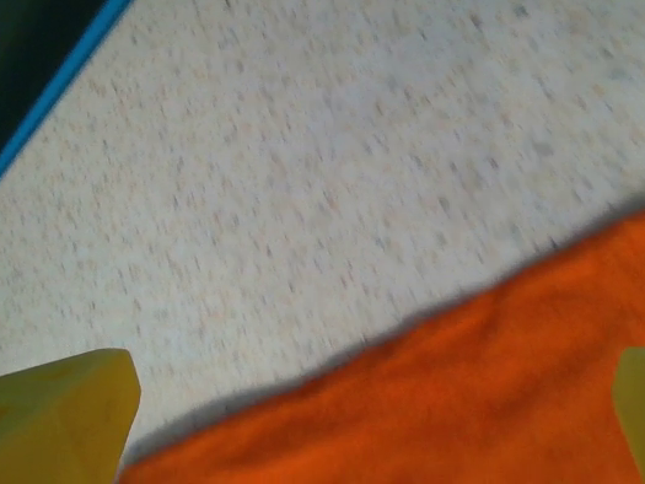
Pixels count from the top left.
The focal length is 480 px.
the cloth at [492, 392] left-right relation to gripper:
Right.
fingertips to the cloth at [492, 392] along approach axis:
2.5 in.
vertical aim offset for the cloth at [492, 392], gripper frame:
Down: 3.1 in.
